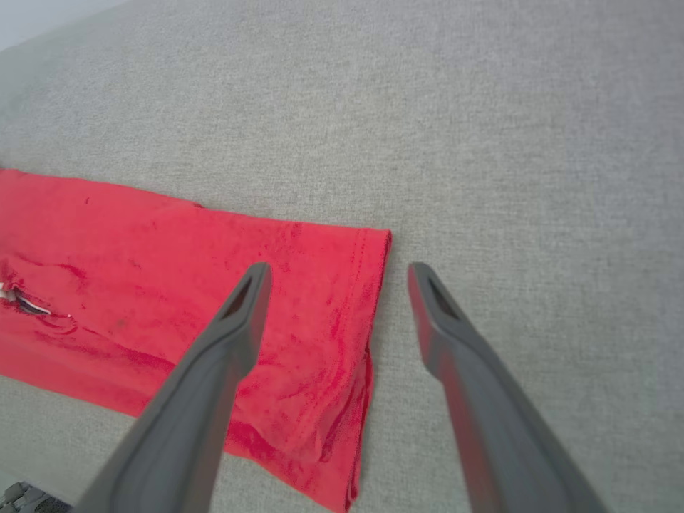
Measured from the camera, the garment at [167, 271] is 0.219 meters away.
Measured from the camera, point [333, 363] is 0.174 meters away.
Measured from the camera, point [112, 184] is 0.256 meters away.
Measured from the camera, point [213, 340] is 0.078 meters away.
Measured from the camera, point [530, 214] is 0.173 meters away.
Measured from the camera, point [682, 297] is 0.147 meters away.
